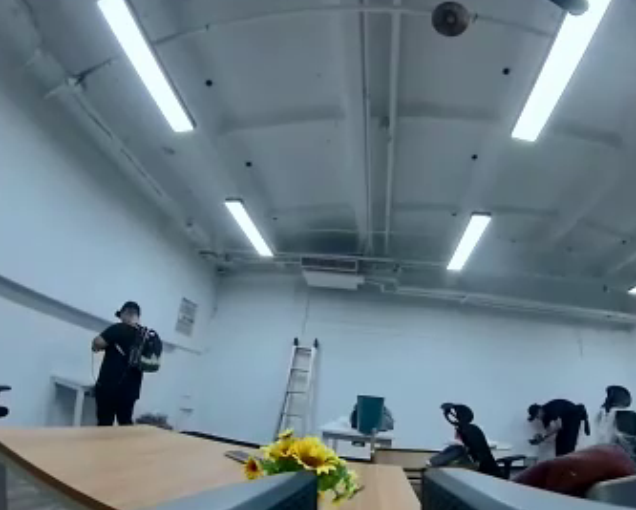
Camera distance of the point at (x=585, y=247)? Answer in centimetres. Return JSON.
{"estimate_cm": 384.8}
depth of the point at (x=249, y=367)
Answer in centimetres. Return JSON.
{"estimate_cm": 477.7}
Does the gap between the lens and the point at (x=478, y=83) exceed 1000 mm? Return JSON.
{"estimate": true}
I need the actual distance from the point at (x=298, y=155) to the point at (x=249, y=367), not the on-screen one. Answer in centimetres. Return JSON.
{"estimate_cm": 349.3}
